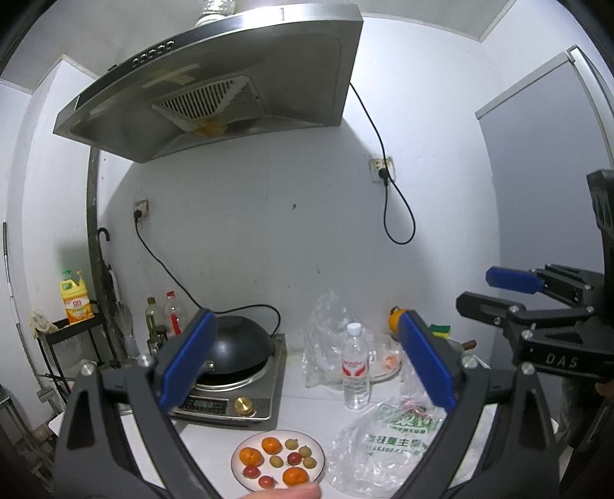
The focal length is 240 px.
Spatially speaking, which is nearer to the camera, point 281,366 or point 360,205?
point 281,366

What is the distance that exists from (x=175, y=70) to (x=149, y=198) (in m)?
0.629

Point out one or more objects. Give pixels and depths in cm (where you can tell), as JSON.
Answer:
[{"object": "water bottle", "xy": [356, 369]}, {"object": "upturned black wok", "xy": [242, 338], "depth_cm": 61.9}, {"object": "induction cooker", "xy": [234, 392], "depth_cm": 47.6}, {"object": "white plate", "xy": [239, 453]}]

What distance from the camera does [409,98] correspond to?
77.3 centimetres

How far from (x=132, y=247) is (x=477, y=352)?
5.528 ft

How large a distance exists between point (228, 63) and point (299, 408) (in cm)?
88.2

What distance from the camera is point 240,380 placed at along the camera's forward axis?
0.511 m

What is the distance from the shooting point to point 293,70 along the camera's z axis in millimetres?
471

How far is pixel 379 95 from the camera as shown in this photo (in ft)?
2.558

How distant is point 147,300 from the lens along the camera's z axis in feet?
2.841

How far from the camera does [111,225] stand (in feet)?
2.812

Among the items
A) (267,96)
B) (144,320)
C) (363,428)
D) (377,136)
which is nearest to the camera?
(363,428)

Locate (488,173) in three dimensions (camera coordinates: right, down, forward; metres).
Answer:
(0.817, -0.333, 0.773)

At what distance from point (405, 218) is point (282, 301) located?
0.545 meters

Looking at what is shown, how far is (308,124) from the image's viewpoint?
2.592ft

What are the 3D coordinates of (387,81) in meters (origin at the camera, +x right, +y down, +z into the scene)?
(0.352, -0.711, 0.772)

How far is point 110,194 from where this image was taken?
851 millimetres
